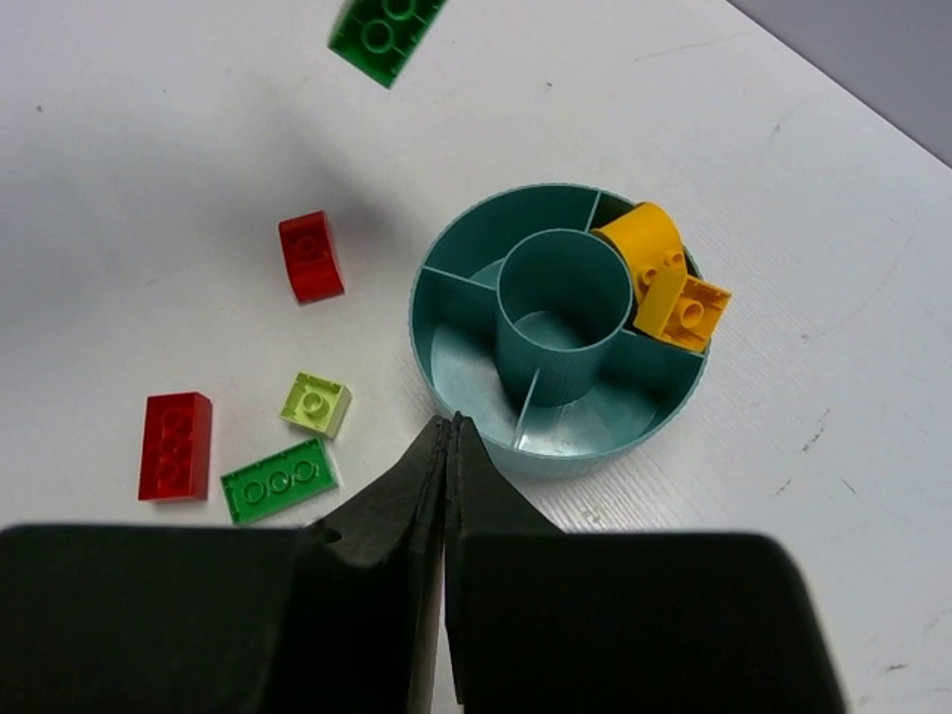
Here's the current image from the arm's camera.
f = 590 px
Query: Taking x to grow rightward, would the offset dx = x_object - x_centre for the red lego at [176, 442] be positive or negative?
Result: Negative.
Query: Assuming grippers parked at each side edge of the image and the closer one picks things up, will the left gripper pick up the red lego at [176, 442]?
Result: Yes.
